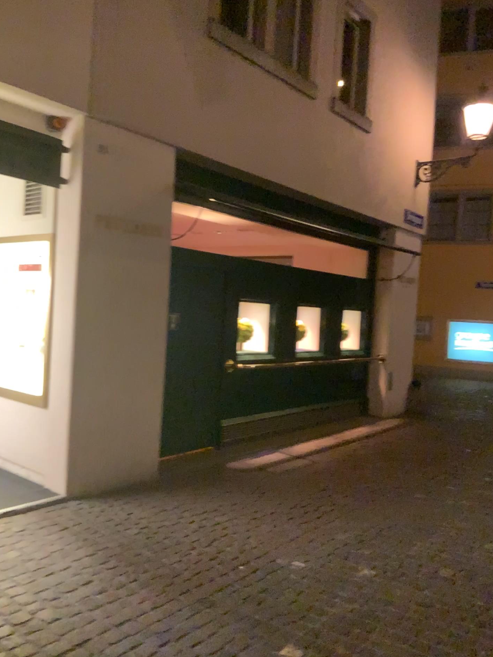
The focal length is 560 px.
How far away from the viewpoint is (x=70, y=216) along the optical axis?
15.0 ft

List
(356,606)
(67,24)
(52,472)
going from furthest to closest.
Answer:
1. (52,472)
2. (67,24)
3. (356,606)

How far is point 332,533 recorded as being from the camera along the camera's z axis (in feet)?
13.7

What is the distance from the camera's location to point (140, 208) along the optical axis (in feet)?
16.3

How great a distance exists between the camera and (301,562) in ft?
12.0

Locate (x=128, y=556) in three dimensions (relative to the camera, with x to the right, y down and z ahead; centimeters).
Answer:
(-76, 146, 362)

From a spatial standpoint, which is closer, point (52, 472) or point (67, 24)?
point (67, 24)

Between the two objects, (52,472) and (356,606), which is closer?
(356,606)

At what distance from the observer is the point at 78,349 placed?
459cm

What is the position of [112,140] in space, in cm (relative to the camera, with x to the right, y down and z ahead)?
(-112, -157, 466)

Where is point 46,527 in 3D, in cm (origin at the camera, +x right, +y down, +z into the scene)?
(-140, 140, 395)

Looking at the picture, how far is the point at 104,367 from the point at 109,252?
977 millimetres

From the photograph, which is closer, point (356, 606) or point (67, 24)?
point (356, 606)

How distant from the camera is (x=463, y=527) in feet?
14.1

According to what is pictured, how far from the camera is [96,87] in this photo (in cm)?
451

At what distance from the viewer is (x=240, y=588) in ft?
10.9

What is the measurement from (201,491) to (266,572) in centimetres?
150

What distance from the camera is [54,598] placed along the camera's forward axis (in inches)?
121

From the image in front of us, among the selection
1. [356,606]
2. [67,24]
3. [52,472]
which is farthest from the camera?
[52,472]

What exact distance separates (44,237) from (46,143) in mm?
755

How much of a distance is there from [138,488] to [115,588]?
1.65m

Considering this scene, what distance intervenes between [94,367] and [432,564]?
9.65 feet

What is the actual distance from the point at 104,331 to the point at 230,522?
73.3 inches
